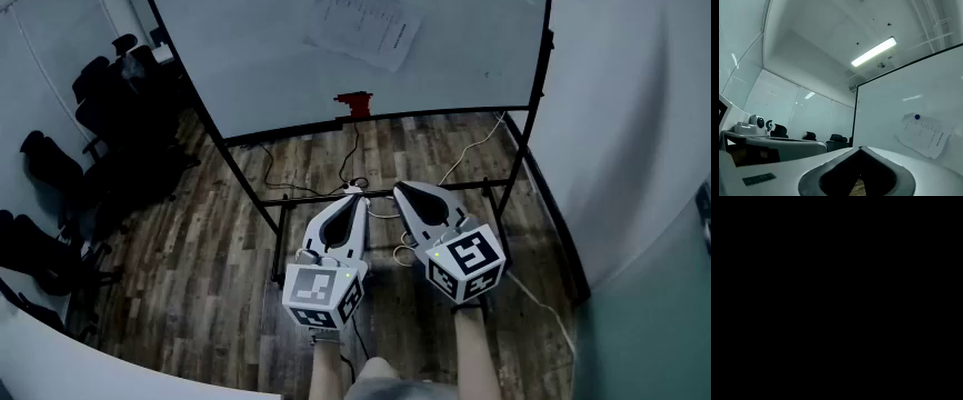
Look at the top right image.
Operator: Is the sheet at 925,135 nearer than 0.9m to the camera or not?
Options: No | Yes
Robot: Yes
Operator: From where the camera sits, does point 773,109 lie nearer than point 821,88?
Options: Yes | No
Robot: Yes
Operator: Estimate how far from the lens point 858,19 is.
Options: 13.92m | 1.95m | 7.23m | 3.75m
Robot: 1.95m
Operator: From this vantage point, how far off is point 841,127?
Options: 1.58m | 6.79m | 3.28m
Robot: 3.28m
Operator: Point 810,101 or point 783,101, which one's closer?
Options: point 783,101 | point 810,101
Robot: point 783,101
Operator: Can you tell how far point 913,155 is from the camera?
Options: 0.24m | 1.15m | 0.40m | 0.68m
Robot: 0.40m
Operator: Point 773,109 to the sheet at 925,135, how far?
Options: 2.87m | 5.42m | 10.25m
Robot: 2.87m
